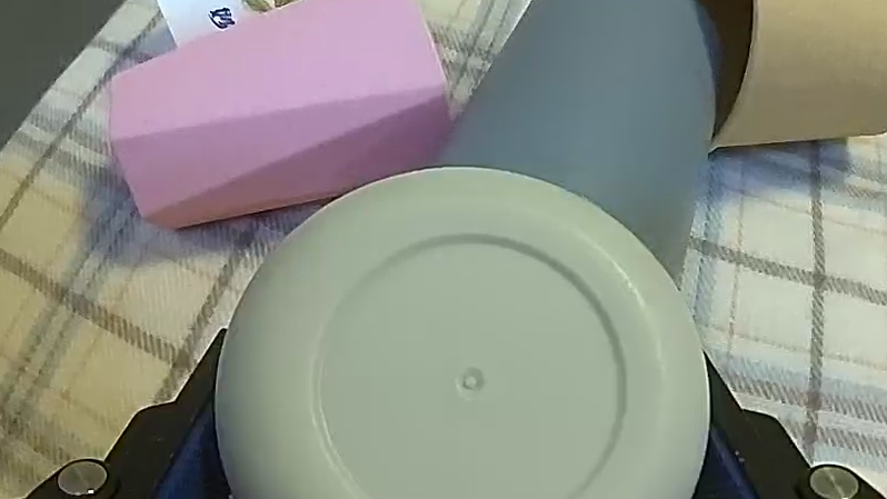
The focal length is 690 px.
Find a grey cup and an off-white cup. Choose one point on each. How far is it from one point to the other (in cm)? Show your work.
Grey cup: at (591, 96), depth ≈ 16.3 cm
Off-white cup: at (465, 400), depth ≈ 8.0 cm
Gap across the image ≈ 5.5 cm
Depth gap = 16.3 - 8.0 = 8.3 cm
Total distance = √(gap across the image² + depth gap²) = √(5.5² + 8.3²) = 10.0 cm
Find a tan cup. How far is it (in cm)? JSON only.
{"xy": [815, 39], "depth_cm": 18.4}
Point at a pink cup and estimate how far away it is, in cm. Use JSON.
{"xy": [280, 111], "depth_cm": 17.8}
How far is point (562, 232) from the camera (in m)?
0.090
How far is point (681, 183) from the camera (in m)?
0.164
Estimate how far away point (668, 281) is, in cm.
9.3
